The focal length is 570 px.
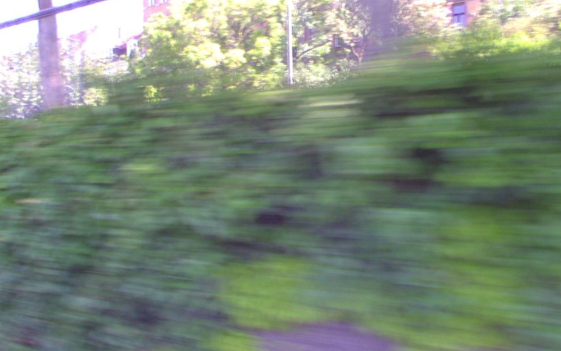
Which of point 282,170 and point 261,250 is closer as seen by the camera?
point 282,170

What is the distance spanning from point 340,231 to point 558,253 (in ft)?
3.08

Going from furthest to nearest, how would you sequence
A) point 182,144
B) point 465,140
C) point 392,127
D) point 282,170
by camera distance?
point 182,144 > point 282,170 > point 392,127 > point 465,140

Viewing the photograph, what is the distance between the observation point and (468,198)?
258 cm

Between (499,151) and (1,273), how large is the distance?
3.21 m

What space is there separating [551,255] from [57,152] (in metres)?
2.70

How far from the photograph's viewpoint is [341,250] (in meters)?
2.74

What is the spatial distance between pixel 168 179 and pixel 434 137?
141cm

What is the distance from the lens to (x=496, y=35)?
8.20 feet

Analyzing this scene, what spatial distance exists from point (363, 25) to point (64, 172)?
1935 millimetres

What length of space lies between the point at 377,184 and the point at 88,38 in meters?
2.83

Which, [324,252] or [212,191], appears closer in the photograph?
[324,252]

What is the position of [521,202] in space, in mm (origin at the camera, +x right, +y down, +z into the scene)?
(1026, 110, 2440)

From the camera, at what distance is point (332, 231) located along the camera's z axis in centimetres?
271

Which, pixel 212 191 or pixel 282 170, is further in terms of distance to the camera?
pixel 212 191

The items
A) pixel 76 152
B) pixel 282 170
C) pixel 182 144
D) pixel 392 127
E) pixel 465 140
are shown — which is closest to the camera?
pixel 465 140

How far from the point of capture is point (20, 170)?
4212 millimetres

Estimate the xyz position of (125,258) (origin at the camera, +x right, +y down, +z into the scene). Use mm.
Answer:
(-832, 427, 3043)

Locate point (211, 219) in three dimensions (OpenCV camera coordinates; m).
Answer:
(-0.37, 0.23, 3.08)

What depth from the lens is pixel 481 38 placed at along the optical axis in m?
2.54

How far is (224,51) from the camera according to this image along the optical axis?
3654 millimetres

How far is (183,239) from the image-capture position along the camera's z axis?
3.14 meters

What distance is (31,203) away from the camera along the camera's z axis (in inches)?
154
